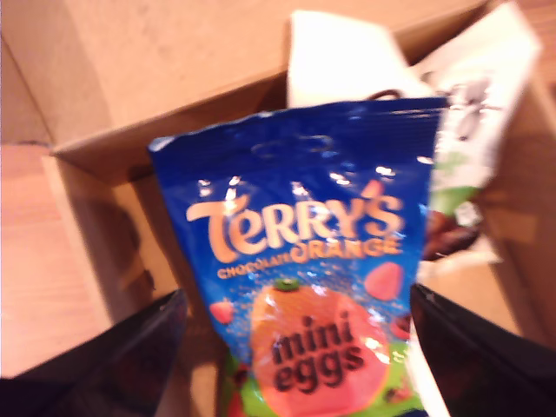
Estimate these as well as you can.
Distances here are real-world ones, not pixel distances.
Now find how far the spot at pixel <135, 301> is from the spot at pixel <122, 149>. No need to be exact. 7 centimeters
Which is nearest the camera out of the spot at pixel <317, 234> and the spot at pixel <16, 364>? the spot at pixel <317, 234>
Length of the straight line joining the spot at pixel <234, 150> and the spot at pixel <16, 364>? No need to be exact. 16 centimeters
I want to know how far the spot at pixel <175, 385> is from the camera. No need to be exact. 19 centimeters
How much distance separates the camera from the spot at pixel <135, 301>? No need to be exact. 18 centimeters
Find the distance between the spot at pixel <234, 150> and the camera. No need to be exact. 15 centimeters
How far from the camera would you say the spot at pixel <99, 253> is? No need to be exact. 16 centimeters
